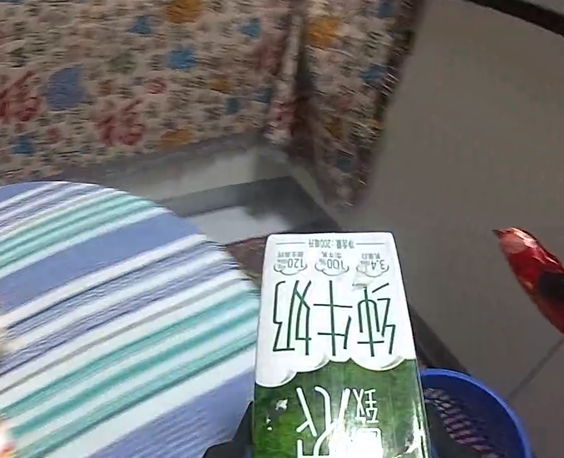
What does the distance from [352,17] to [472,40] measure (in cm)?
28.7

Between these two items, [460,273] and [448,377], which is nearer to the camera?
[448,377]

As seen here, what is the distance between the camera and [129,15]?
701 millimetres

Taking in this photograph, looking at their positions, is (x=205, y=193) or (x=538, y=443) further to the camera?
(x=205, y=193)

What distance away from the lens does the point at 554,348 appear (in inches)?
19.37

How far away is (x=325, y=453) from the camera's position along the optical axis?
3.13 inches

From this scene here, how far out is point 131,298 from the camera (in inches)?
11.37

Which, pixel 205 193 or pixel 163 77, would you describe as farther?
pixel 205 193

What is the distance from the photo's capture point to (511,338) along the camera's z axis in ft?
1.876

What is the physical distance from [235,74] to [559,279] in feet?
2.879

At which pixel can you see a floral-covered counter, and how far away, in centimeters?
(97, 64), 73.3 centimeters

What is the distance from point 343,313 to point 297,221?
3.595 ft

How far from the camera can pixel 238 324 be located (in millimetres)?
278

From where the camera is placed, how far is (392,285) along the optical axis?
111mm

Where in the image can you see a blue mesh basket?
(479,427)

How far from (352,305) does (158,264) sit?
0.251m

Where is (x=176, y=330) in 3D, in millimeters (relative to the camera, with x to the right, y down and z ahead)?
(-79, 71, 268)

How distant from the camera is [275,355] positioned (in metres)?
0.100

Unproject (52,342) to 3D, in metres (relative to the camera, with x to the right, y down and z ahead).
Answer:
(-0.177, 0.074, 0.245)
